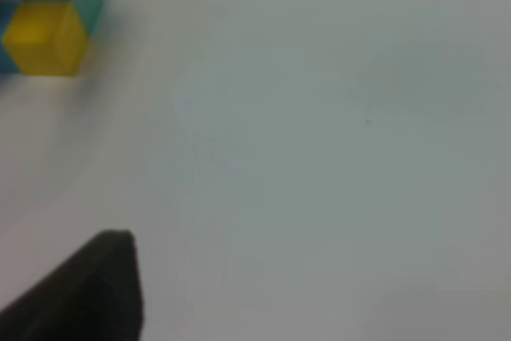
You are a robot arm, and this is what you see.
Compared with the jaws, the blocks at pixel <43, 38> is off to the left.
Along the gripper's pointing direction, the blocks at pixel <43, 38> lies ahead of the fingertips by 310 mm.
